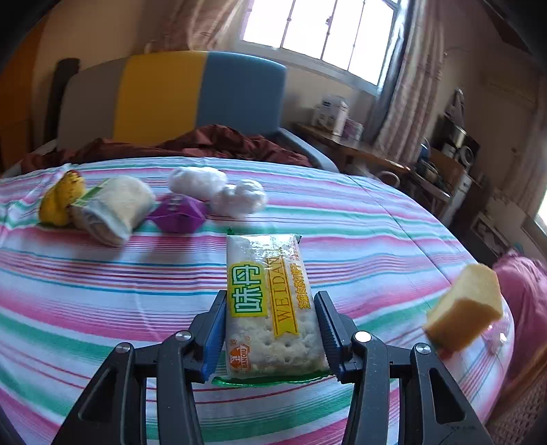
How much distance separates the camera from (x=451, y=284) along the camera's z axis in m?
0.221

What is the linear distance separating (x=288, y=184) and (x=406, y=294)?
0.817 feet

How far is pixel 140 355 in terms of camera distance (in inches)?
2.32

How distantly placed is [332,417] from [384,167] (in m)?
1.064

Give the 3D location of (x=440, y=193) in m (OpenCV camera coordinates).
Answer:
(1.201, -0.241, 1.171)

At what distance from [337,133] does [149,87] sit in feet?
3.186

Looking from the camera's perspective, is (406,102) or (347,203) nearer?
(347,203)

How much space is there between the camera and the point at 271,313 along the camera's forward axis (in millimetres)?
97

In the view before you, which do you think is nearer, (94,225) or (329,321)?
(329,321)

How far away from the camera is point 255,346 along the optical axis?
8.4 centimetres

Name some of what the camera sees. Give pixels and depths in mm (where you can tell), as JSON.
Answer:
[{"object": "cracker packet", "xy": [270, 305], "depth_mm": 100}, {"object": "yellow toy", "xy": [62, 202]}, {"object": "dark red blanket", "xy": [204, 144], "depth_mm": 498}, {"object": "cluttered side desk", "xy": [345, 144], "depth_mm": 877}, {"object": "purple packet", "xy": [178, 214], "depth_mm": 171}, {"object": "rolled cloth", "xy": [115, 209], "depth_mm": 147}]

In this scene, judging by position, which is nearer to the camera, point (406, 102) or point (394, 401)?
point (394, 401)

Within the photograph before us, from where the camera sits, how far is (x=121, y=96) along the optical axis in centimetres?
60.5

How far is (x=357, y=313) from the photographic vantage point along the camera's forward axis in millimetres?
154

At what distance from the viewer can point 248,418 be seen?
2.95 inches

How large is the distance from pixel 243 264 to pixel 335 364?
0.244 feet

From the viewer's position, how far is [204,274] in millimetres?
159

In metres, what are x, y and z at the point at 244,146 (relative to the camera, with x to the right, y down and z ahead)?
(-0.082, -0.218, 0.574)
